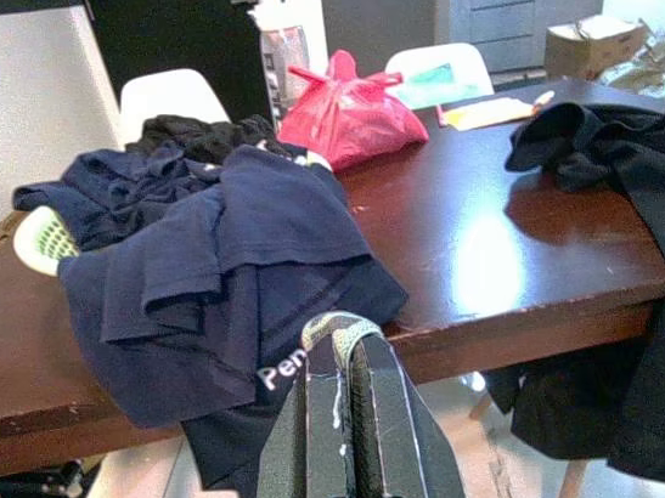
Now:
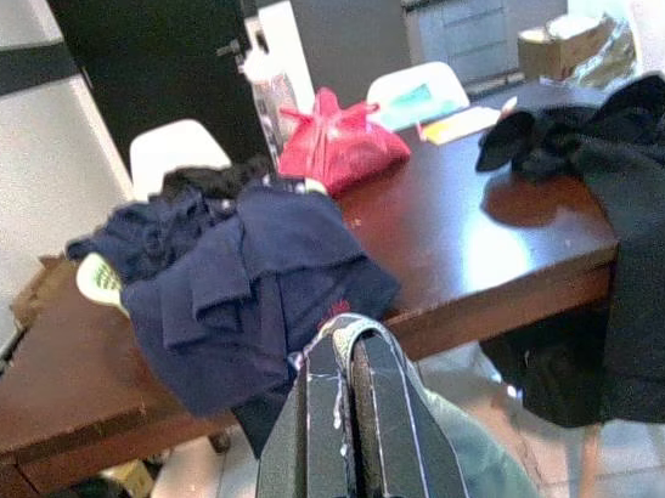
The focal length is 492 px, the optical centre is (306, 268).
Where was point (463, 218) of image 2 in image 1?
[483, 221]
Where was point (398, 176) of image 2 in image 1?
[412, 162]
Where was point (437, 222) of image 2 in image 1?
[452, 222]
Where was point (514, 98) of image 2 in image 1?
[550, 93]
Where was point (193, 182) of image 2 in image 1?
[176, 137]
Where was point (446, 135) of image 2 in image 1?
[469, 123]
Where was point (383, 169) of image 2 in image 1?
[396, 151]
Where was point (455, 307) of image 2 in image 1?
[467, 331]
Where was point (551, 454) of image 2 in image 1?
[527, 478]
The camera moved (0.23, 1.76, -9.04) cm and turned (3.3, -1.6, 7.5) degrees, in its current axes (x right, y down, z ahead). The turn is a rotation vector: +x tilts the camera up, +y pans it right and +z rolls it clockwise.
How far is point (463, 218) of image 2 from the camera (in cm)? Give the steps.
Match in image 1: (483, 221)
Lens distortion: small
Corrected for the turn = (483, 221) rotated by (-3.3, 1.6, -7.5) degrees = (492, 225)
Shift in x = 492 − 463 = 29 px
Pixels from centre = 492 − 306 = 186 px
Depth = (focal length × move right − pixels from centre × move ahead) / shift = (492 × 0.23 − 186 × (-9.04)) / 29 = (113.16 − (-1681.44)) / 29 = 1794.6 / 29 = 61.9 cm
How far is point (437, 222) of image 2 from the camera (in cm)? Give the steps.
Match in image 1: (452, 222)
Lens distortion: small
Corrected for the turn = (452, 222) rotated by (-3.3, 1.6, -7.5) degrees = (461, 231)
Shift in x = 461 − 437 = 24 px
Pixels from centre = 461 − 306 = 155 px
Depth = (focal length × move right − pixels from centre × move ahead) / shift = (492 × 0.23 − 155 × (-9.04)) / 24 = (113.16 − (-1401.2)) / 24 = 1514.36 / 24 = 63.1 cm
